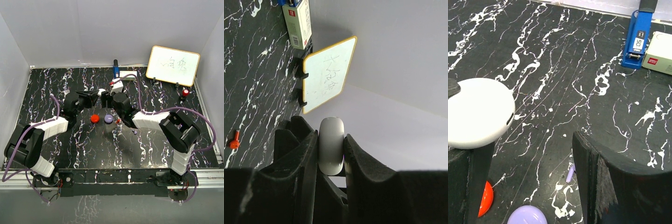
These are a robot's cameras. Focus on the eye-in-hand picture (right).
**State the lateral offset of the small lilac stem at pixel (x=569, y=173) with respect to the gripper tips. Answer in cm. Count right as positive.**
4.4

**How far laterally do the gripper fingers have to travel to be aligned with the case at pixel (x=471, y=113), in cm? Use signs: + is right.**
-3.1

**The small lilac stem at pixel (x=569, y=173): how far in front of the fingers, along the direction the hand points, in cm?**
1.2

